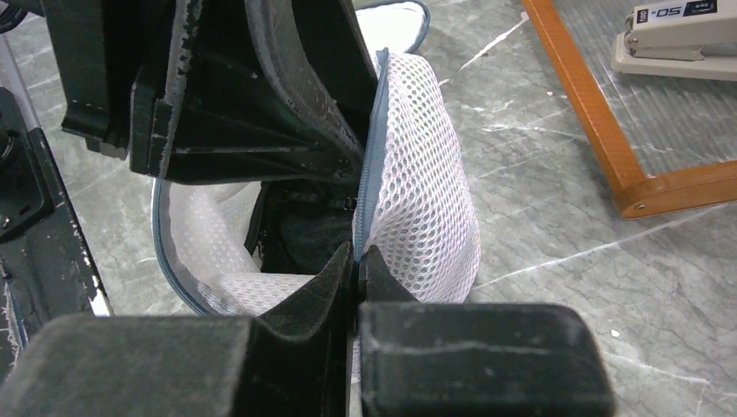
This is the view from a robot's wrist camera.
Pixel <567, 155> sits 10.5 in from the camera.
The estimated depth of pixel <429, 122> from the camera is 6.8 in.
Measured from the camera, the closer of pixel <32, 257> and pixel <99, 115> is pixel <99, 115>.
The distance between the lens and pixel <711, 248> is 8.9 in.
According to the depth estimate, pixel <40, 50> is 17.5 in from the camera.
